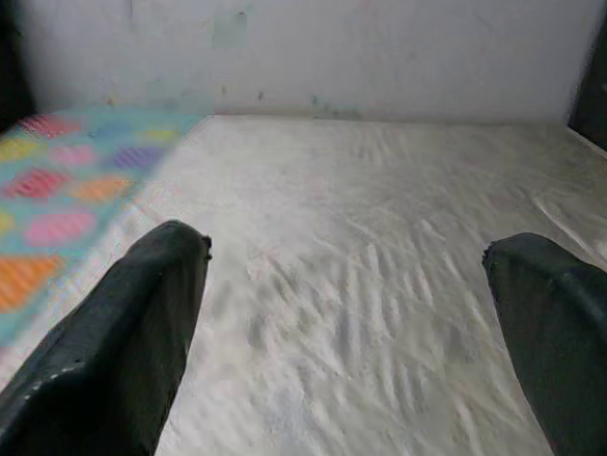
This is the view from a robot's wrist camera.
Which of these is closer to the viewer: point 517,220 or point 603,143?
point 517,220
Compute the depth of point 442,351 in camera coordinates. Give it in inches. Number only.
23.2
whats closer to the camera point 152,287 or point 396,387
point 152,287
